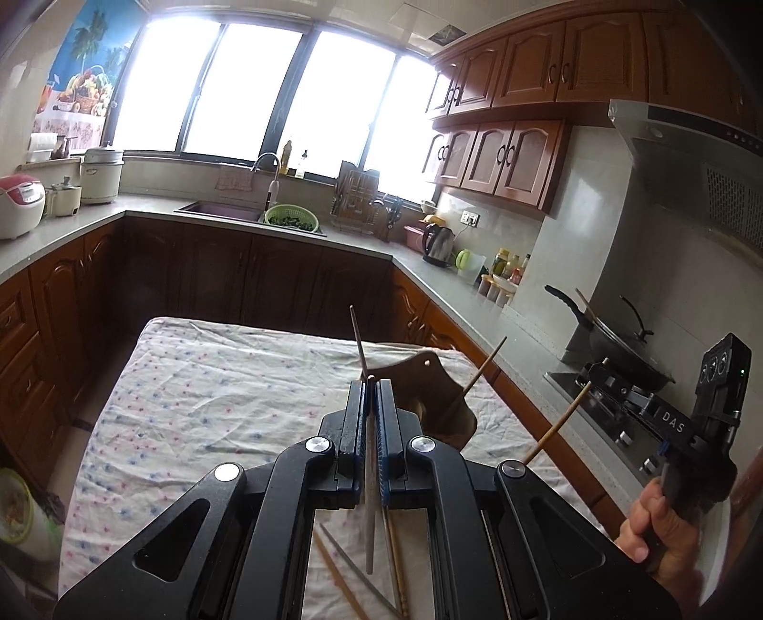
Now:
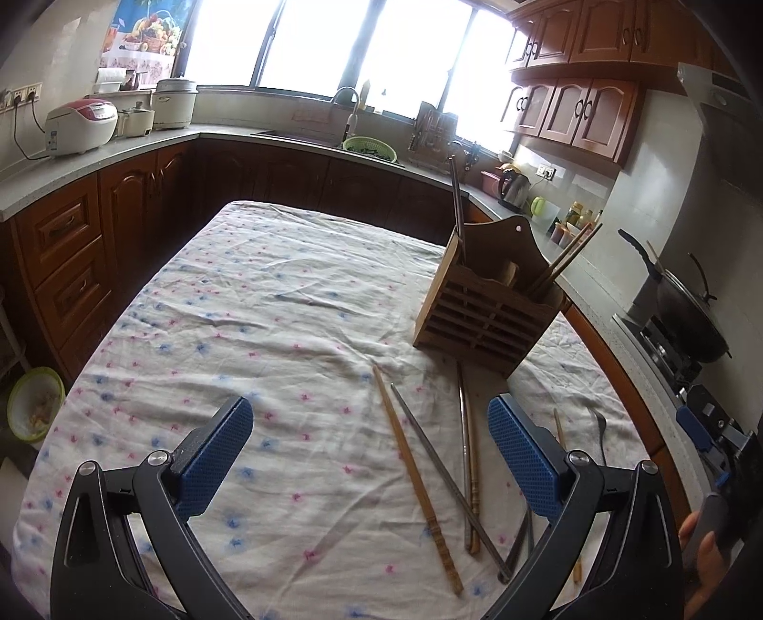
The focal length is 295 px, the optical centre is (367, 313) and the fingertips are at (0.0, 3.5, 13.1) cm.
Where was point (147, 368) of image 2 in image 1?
[117, 533]
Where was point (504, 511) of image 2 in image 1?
[433, 610]
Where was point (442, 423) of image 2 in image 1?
[368, 549]
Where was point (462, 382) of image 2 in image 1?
[385, 506]
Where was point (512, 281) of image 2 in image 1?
[421, 419]
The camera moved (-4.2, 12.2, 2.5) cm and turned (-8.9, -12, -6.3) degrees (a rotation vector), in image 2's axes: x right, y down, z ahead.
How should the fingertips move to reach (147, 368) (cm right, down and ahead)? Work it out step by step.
In image 1: (117, 533)
Lens distortion: too large to triangulate
Estimated depth ≈ 21.2 cm
Right of the camera ≈ -20.1 cm
Down from the camera ≈ 5.1 cm
From the fingertips = (right, down, depth) - fingertips = (-20.1, 5.1, 21.2) - (0.0, 3.5, 13.1) = (-20.1, 1.6, 8.1) cm
Between the fingers? no
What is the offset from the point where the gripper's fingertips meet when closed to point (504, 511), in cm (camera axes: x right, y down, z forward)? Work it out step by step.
In image 1: (433, 610)
Lens distortion: too large to triangulate
Estimated depth ≈ 20.0 cm
Right of the camera ≈ 12.4 cm
Down from the camera ≈ 17.9 cm
From the fingertips = (right, down, depth) - fingertips = (12.4, 17.9, 20.0) - (0.0, 3.5, 13.1) = (12.4, 14.4, 6.9) cm
Between the fingers? no
